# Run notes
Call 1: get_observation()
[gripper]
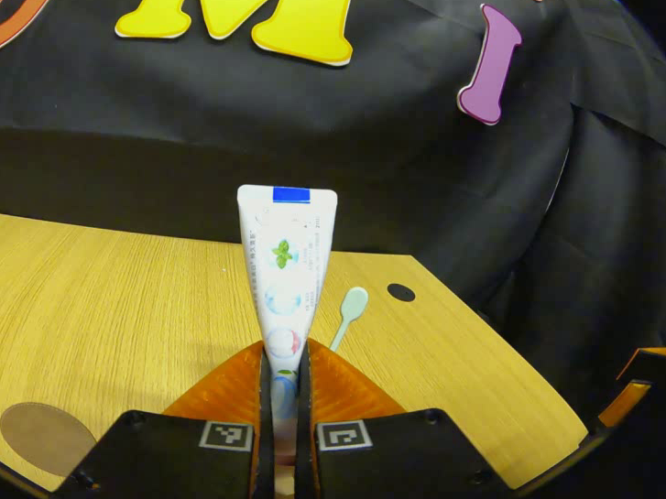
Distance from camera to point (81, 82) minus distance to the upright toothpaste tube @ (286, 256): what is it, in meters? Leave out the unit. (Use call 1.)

0.125

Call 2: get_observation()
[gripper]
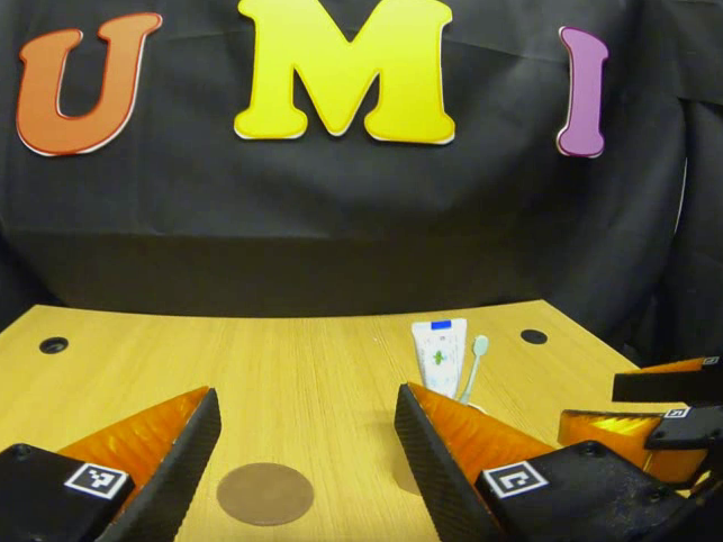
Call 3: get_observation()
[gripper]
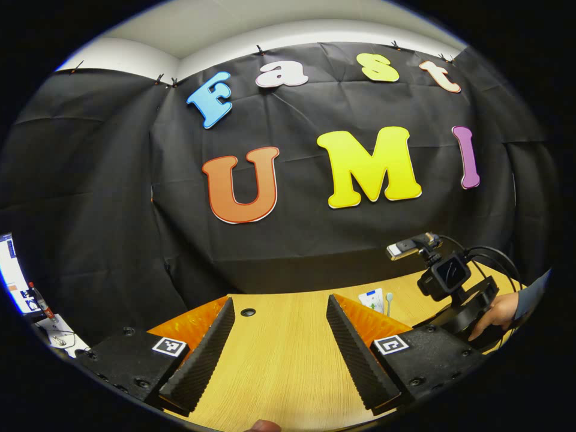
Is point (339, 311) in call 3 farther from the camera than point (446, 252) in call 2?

no

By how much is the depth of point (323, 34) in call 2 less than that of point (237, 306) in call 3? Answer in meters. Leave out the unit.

0.152

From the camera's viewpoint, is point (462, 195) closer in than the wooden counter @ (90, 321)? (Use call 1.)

no

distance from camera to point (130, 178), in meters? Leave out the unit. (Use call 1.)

0.353

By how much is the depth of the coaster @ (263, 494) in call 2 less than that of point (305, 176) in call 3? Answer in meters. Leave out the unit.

0.389

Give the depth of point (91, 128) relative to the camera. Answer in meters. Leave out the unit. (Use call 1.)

0.278

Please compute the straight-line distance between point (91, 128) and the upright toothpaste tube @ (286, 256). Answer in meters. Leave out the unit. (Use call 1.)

0.416

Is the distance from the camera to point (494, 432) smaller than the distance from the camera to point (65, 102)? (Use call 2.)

yes

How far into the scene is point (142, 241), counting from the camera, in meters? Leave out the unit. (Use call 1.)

0.403

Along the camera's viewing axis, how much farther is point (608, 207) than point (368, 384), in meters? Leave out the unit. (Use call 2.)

0.202

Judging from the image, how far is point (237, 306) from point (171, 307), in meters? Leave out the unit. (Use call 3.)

0.308

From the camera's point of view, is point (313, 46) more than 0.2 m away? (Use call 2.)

yes

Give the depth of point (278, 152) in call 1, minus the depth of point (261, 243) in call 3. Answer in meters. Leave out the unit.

-0.268

